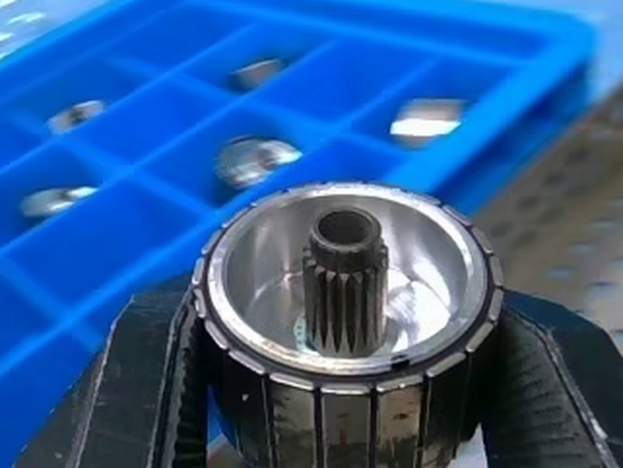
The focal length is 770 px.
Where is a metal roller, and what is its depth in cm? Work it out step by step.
Position in the image: (346, 338)
Edge pixels: (206, 339), (486, 339)
Apparent size = 486 - 206 = 280 px
Real size: about 2.9 cm
Distance from the camera = focal length * real size / apparent size = 770 * 2.9 / 280 = 8.0 cm
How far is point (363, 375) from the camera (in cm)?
7.6
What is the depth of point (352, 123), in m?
0.26
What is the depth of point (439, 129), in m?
0.25
